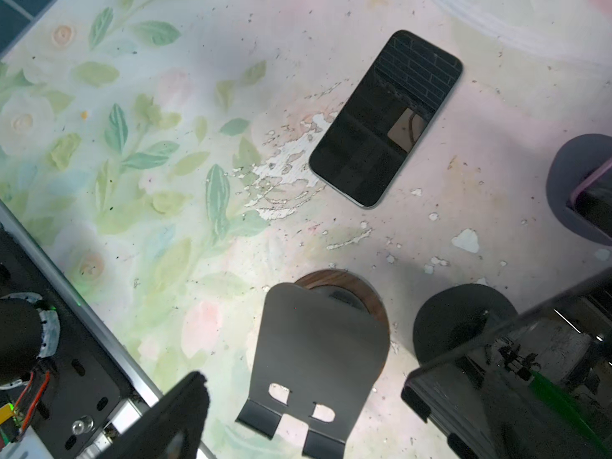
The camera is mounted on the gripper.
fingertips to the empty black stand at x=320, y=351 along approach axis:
4.5 cm.
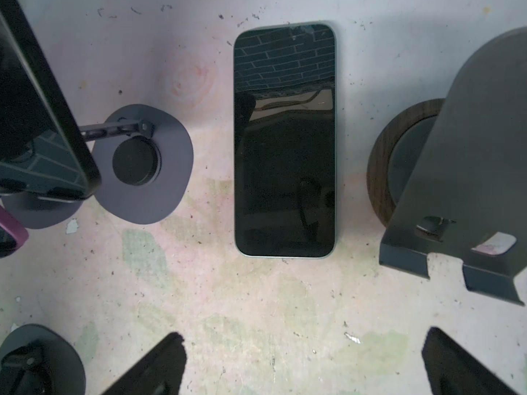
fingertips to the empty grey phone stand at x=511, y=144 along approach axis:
2.4 cm.
